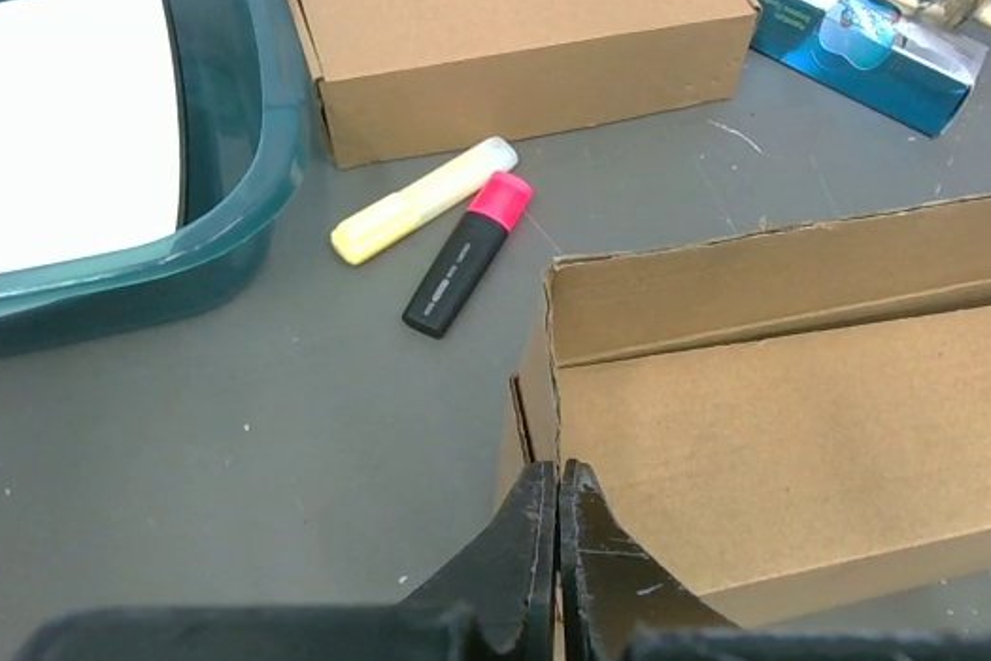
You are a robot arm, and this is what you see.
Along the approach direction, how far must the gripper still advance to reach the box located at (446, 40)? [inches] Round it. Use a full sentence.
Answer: The box located at (446, 40) lies ahead of the gripper tips, along the gripper axis, by 12 in.
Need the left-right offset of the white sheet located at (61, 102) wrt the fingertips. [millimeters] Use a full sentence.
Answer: In the left-right direction, the white sheet located at (61, 102) is displaced from the claw by 255 mm left.
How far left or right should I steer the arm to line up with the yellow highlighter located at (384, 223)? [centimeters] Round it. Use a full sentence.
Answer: The sideways correction needed to align the end effector with the yellow highlighter located at (384, 223) is 9 cm left.
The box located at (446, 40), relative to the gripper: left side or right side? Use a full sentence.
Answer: Aligning the TCP with the box located at (446, 40) requires a shift to the left.
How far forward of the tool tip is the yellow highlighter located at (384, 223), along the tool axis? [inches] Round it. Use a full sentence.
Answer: Along the gripper's pointing direction, the yellow highlighter located at (384, 223) lies ahead of the fingertips by 9 in.
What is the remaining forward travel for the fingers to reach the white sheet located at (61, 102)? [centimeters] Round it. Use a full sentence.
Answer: The remaining forward travel before the fingers are even with the white sheet located at (61, 102) is 27 cm.
